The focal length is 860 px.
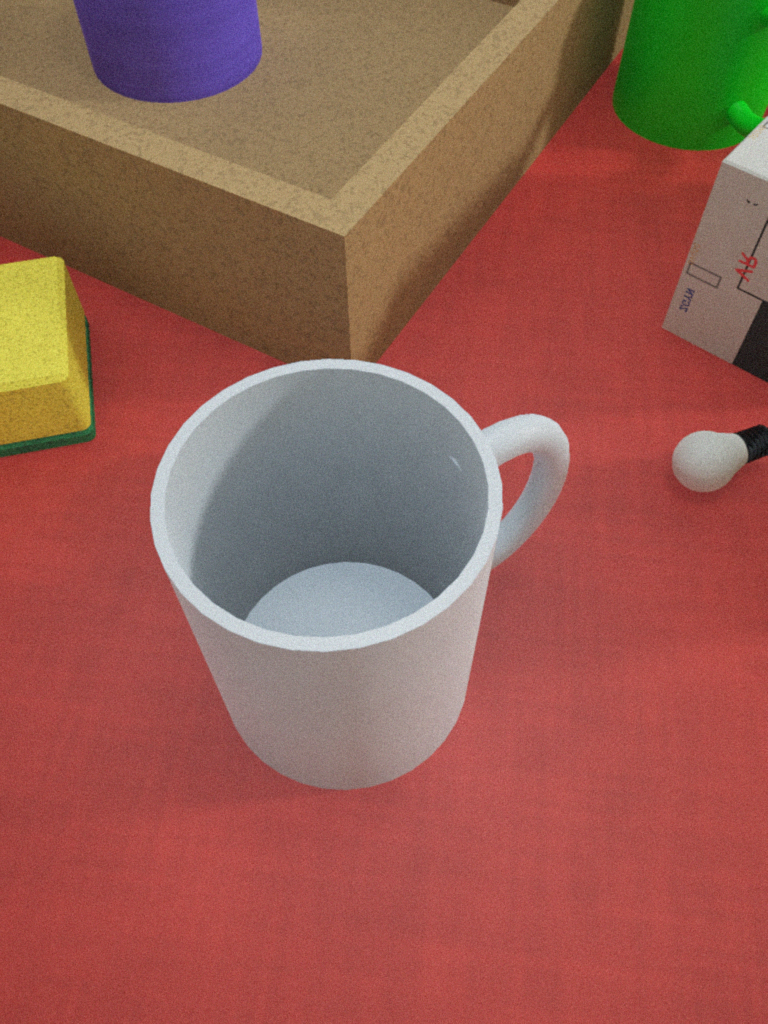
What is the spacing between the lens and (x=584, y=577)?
0.29m

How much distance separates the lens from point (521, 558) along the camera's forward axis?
29.5cm

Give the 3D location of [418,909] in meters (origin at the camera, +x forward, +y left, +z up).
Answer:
(0.235, -0.009, -0.108)

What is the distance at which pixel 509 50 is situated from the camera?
1.086ft

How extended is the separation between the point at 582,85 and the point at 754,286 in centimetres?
18.1

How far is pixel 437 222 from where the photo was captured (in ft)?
1.11

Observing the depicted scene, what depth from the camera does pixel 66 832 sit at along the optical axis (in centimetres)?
24.7

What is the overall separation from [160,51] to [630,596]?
0.34 metres

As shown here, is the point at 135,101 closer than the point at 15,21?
Yes

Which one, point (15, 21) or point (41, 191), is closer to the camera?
point (41, 191)

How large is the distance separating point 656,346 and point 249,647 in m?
0.24

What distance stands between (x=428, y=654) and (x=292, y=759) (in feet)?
0.23

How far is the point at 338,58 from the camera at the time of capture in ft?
1.51

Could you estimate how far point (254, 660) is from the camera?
18.1 cm

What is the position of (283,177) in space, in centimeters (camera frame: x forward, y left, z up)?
(40.4, 4.7, 15.7)

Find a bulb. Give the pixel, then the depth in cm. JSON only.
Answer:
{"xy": [717, 456], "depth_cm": 29.3}

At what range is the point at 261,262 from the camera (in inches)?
12.00

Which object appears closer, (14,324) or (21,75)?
(14,324)
